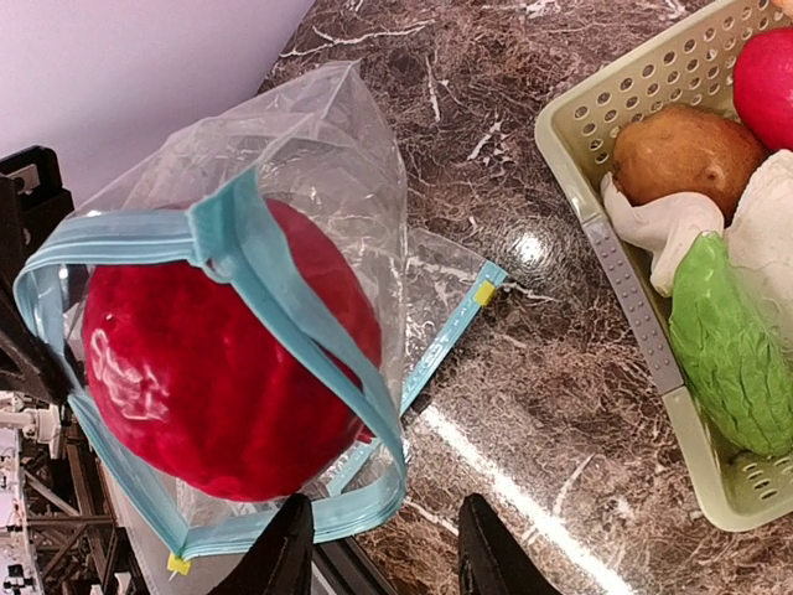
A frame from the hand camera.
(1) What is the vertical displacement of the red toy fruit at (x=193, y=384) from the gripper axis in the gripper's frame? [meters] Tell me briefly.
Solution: 0.036 meters up.
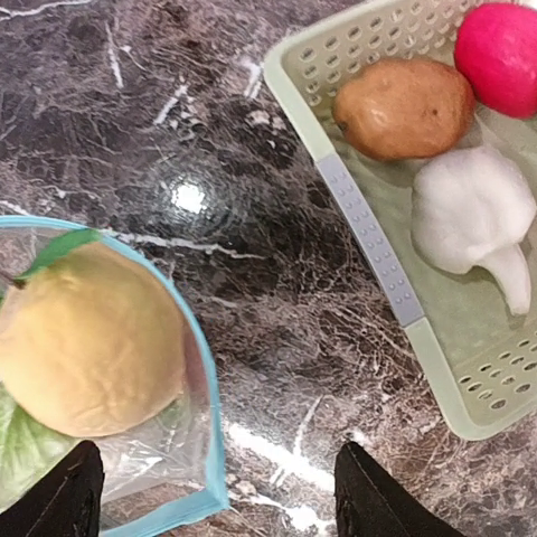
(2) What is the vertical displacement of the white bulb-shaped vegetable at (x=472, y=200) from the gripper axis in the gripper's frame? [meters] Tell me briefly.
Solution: 0.045 meters up.
